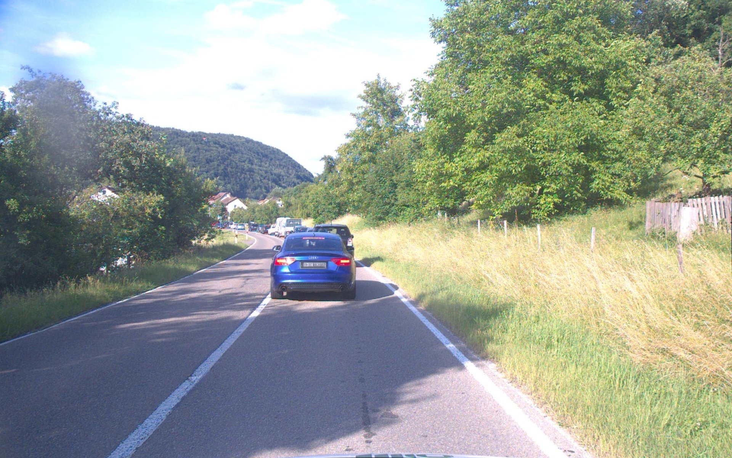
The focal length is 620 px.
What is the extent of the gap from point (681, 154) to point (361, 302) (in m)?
9.64

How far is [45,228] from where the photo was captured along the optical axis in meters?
13.8

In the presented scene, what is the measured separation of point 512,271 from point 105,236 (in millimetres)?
12781

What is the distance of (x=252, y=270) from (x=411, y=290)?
8.98 m

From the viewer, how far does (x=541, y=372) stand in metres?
6.31

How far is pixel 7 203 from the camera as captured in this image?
12645 millimetres

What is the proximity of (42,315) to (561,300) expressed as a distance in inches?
336

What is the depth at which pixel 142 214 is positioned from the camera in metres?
20.9

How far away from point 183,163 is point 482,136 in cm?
1645

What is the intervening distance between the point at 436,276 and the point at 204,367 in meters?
9.62

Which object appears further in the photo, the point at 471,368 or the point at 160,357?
the point at 160,357

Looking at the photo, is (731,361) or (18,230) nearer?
(731,361)

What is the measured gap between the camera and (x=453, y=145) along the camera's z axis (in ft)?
104

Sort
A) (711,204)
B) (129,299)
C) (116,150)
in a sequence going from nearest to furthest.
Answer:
1. (129,299)
2. (711,204)
3. (116,150)

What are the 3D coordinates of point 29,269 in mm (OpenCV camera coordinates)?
(-7523, 923, 13524)

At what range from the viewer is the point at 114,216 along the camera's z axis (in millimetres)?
20900

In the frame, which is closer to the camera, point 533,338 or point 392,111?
point 533,338

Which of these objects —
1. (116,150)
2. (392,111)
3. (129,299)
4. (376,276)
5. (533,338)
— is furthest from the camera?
(392,111)

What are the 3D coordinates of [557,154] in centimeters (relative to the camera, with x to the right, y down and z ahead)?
(695, -254, 2313)

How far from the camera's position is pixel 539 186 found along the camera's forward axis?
2418 centimetres

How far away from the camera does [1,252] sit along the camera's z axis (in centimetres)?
1279

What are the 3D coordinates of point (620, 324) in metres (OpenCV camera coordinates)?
(2.77, 1.06, 6.85)

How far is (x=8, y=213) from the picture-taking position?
509 inches
